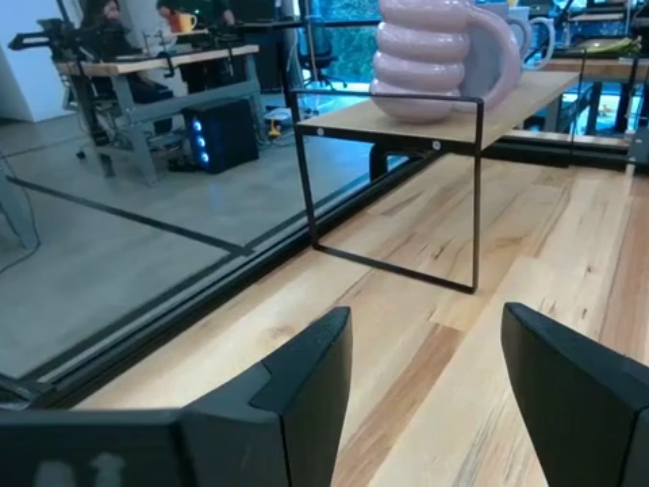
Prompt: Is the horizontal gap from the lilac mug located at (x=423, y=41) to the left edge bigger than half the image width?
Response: Yes

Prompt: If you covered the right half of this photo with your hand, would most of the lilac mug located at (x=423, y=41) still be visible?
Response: No

